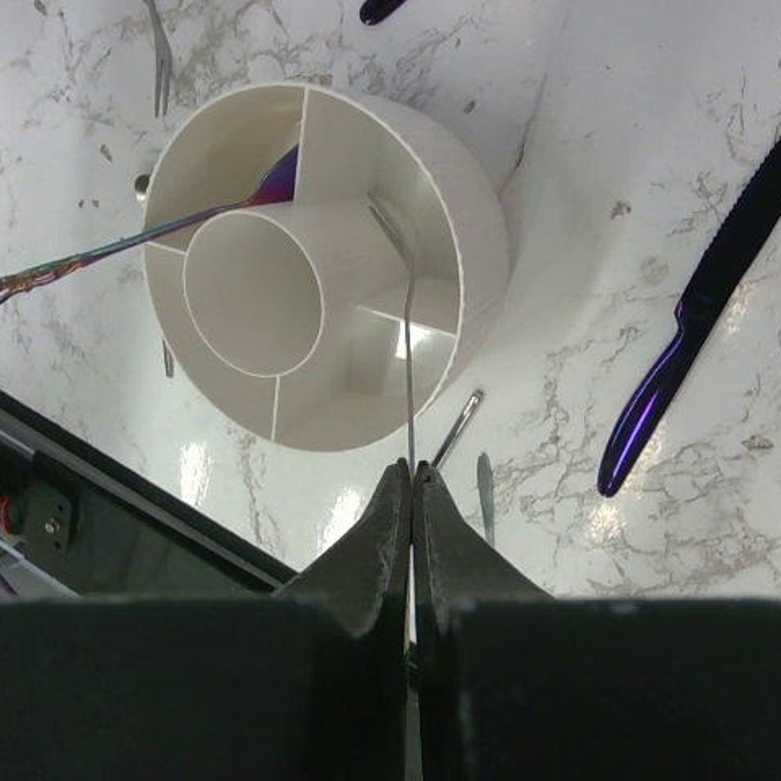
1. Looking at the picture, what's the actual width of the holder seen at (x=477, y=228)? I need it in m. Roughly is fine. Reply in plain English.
Somewhere near 0.16 meters.
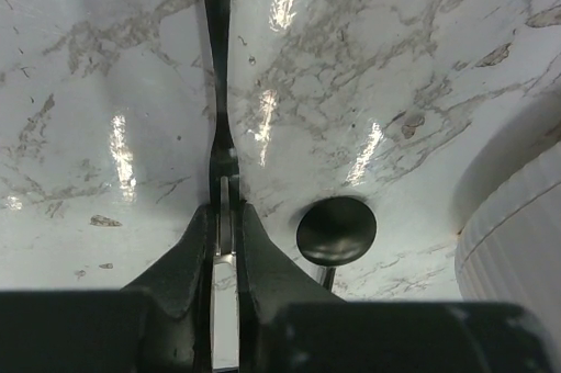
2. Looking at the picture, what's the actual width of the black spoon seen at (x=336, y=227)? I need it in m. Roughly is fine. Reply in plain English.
Somewhere near 0.03 meters.
